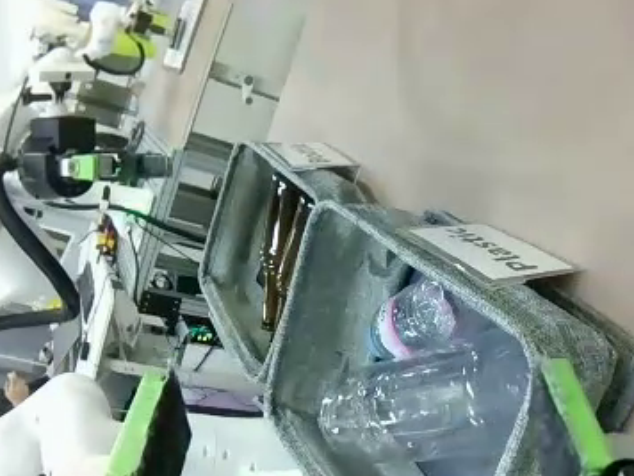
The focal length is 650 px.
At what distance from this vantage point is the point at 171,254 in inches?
90.20

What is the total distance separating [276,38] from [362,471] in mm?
1924

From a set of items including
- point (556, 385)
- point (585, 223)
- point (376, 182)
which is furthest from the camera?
point (376, 182)

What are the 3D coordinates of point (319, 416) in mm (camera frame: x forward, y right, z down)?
(570, 2, 161)

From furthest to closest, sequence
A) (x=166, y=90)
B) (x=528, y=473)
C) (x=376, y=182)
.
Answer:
1. (x=166, y=90)
2. (x=376, y=182)
3. (x=528, y=473)

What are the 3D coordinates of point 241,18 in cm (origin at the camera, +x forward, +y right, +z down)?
(216.0, -26.8, -76.2)

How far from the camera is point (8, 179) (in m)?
0.68

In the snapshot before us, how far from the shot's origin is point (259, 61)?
7.293ft

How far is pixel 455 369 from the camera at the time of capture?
1.379 ft

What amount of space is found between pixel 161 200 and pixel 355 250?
1769 mm

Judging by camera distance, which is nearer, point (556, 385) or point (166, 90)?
point (556, 385)

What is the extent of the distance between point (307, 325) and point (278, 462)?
1.372ft

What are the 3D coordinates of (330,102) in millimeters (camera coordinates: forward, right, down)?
(833, 17, -177)

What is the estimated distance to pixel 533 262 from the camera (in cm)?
42.9

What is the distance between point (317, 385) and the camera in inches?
24.02

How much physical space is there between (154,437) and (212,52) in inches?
85.22

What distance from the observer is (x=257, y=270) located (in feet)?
2.97

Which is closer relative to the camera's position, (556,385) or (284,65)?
(556,385)

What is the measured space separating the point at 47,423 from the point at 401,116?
60.9 cm

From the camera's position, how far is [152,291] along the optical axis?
2347 mm

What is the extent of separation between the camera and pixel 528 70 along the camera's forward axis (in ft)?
1.67

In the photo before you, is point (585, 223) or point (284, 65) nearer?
point (585, 223)

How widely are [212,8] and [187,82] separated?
0.30 meters
